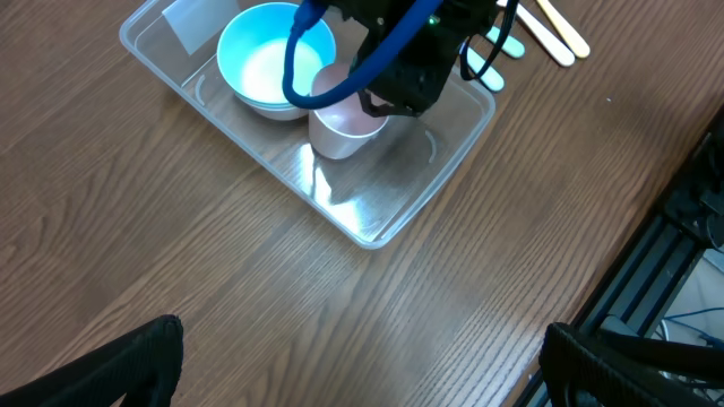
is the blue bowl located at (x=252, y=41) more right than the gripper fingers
no
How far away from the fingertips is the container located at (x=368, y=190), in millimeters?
approx. 318 millimeters
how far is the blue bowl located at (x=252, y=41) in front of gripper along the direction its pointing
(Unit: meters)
approx. 0.374 meters
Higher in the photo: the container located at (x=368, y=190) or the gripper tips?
the container located at (x=368, y=190)
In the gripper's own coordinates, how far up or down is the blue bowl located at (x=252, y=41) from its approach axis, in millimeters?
56 millimeters up
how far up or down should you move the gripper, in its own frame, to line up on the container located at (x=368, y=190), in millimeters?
94 millimeters down
